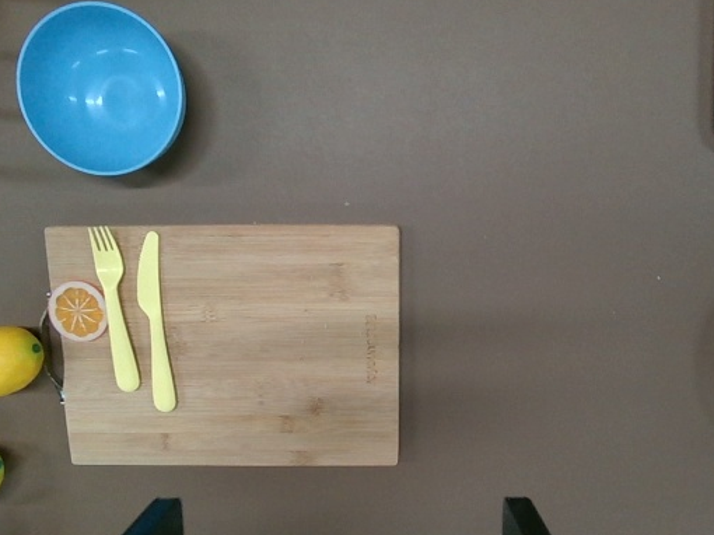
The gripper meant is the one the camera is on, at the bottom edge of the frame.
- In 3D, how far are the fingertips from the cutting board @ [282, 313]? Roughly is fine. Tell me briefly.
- roughly 37 cm
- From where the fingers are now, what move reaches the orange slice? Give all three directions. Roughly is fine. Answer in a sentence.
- The fingertips need to go 28 cm left, 3 cm up and 35 cm forward.
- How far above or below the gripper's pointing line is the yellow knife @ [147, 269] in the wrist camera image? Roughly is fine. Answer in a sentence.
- Moving 6 cm up aligns it.
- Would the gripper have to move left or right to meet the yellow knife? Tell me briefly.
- Looks like left.
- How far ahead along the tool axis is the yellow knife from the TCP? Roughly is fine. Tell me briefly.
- The yellow knife: 35 cm.
